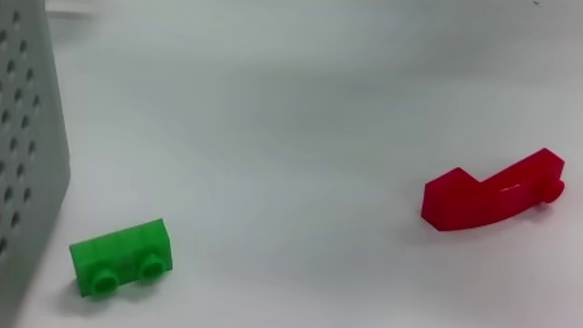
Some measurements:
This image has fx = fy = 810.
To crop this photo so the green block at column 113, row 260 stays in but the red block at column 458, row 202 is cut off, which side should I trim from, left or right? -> right
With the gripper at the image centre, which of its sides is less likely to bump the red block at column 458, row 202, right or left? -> left
